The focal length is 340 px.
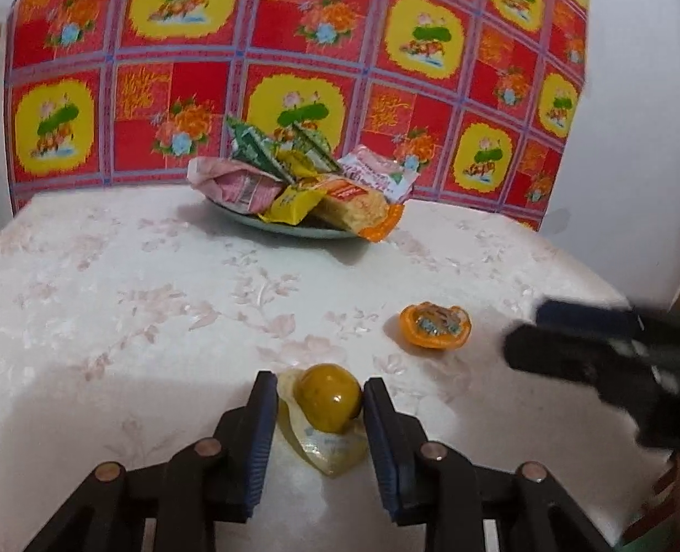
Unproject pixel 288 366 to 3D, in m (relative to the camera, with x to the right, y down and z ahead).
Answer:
(-0.022, 0.039, 0.143)

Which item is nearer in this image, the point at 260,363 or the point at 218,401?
the point at 218,401

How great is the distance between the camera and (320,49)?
32.6 centimetres

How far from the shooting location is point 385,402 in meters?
0.10

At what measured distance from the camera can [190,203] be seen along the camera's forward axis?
29.2 cm

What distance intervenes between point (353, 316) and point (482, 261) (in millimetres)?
175

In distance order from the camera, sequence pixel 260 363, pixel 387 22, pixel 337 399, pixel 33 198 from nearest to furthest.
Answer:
pixel 337 399 → pixel 260 363 → pixel 33 198 → pixel 387 22

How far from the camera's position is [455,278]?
25.5 centimetres

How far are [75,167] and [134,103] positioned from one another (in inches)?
4.15

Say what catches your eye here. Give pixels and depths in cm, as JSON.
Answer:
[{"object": "yellow jelly cup", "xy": [330, 405], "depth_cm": 10.9}, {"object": "plate", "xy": [298, 228], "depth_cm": 23.0}]

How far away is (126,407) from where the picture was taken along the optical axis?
0.10 m

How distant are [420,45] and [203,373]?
0.44 metres

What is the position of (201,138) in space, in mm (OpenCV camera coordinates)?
(-155, -160, 338)

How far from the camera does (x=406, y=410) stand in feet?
0.44

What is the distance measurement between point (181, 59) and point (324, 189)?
0.778 ft

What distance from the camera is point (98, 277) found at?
0.547 feet

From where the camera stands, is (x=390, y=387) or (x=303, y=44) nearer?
(x=390, y=387)

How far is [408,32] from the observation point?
0.34m
